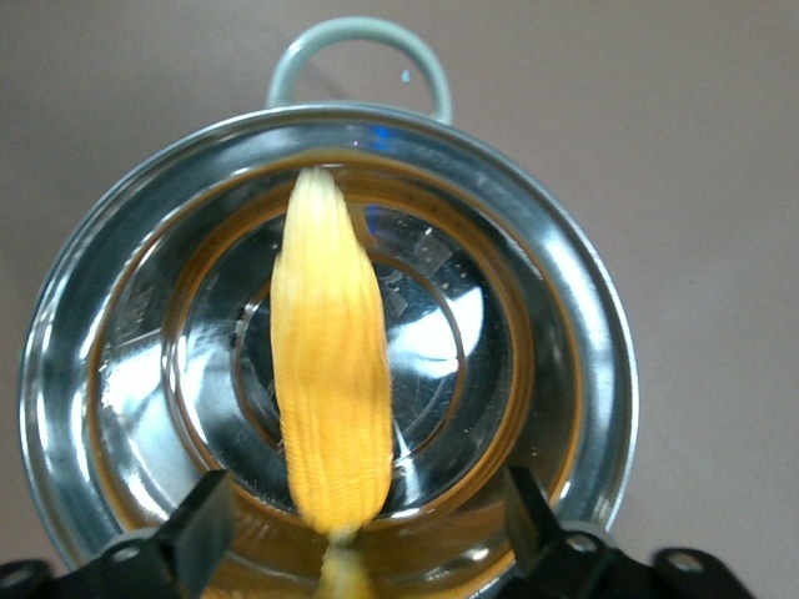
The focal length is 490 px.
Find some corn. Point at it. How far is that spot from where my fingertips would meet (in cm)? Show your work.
Where the fingertips would meet: pixel (370, 477), depth ≈ 16.4 cm
Corn: pixel (332, 374), depth ≈ 20.1 cm
Ahead = object depth - fingertip depth = 20.1 - 16.4 = 3.7 cm
Right of the fingertips ≈ -1.8 cm
Down from the fingertips ≈ -2.9 cm
Distance = √(ahead² + right² + down²) = √(3.7² + (-1.8)² + (-2.9)²) = 5.0 cm
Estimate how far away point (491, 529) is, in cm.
23.4
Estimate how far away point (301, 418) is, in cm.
21.0
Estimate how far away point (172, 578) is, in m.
0.093
